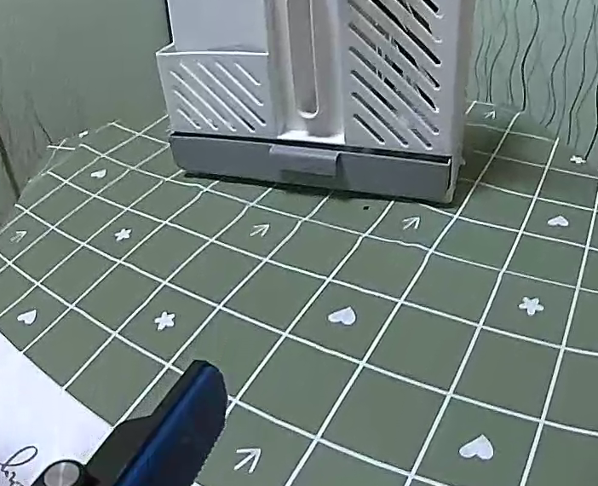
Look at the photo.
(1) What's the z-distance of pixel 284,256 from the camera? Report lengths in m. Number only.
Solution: 0.347
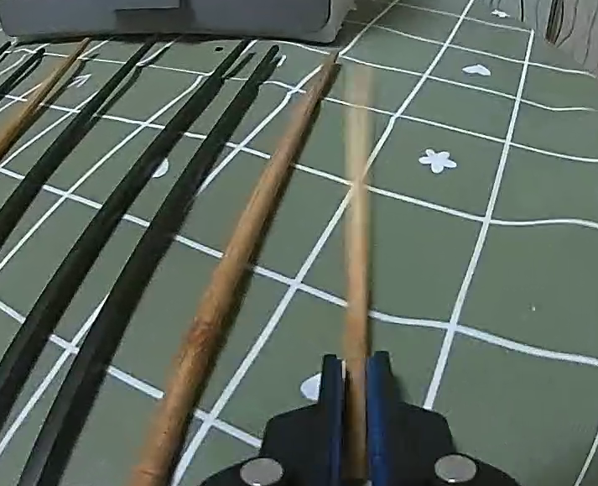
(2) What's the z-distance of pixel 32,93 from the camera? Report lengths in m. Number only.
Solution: 0.247
